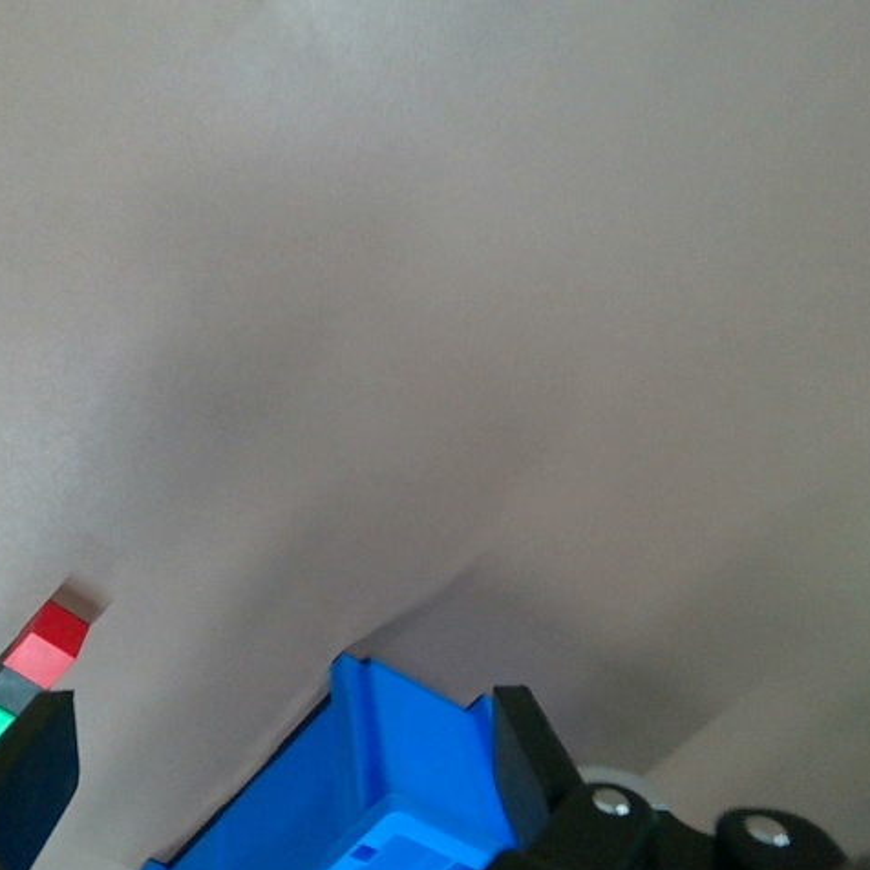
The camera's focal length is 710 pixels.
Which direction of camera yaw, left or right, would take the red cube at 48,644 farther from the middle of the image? Right.
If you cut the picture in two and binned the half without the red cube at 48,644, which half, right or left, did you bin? Right.
